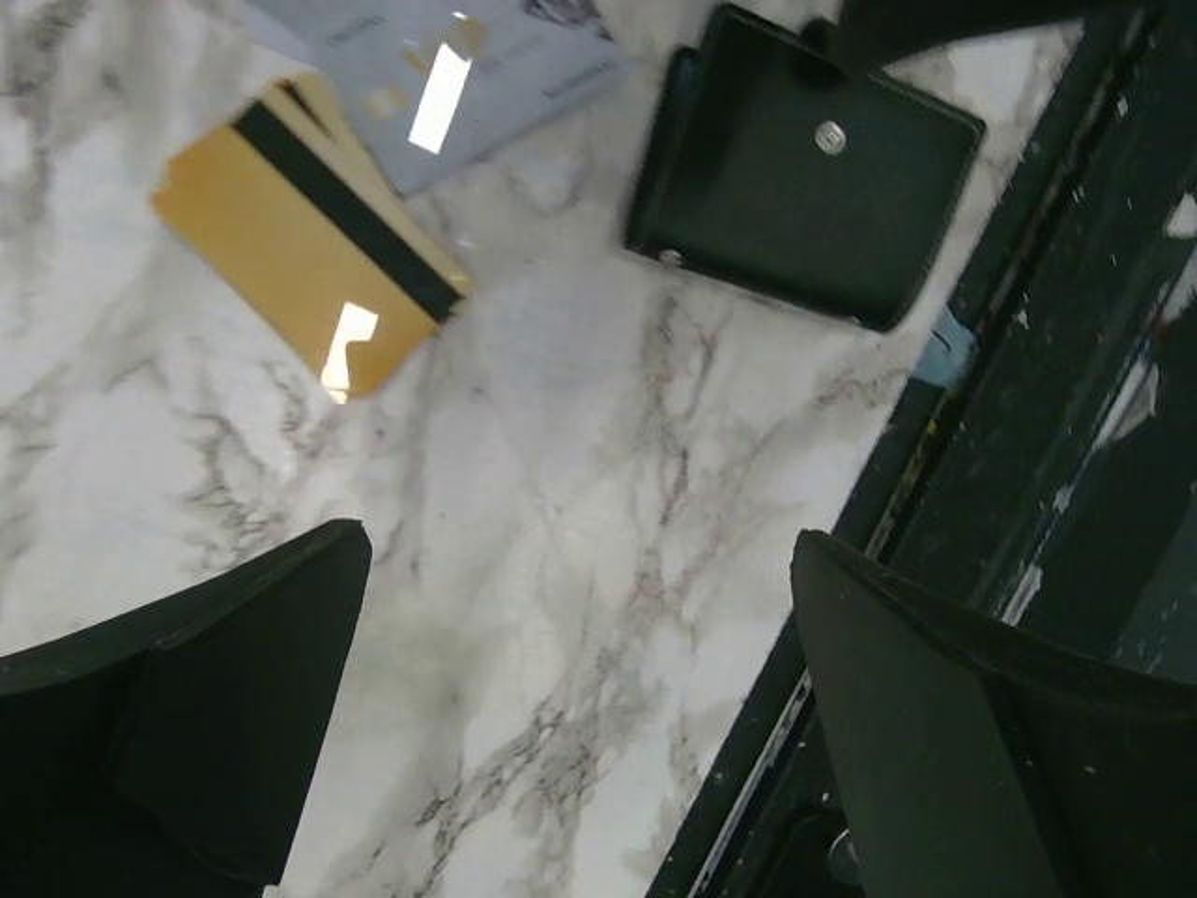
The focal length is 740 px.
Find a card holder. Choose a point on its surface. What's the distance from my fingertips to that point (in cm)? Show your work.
Where the fingertips would meet: pixel (572, 550), depth: about 14.9 cm
Card holder: pixel (799, 182), depth: about 24.3 cm
Ahead = object depth - fingertip depth = 24.3 - 14.9 = 9.4 cm
Right of the fingertips: about 7.2 cm
Down from the fingertips: about -11.0 cm
Straight-line distance = sqrt(ahead^2 + right^2 + down^2) = sqrt(9.4^2 + 7.2^2 + (-11.0)^2) = 16.2 cm
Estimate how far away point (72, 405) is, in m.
0.233
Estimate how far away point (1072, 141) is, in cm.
28.7
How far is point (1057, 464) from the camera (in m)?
0.309
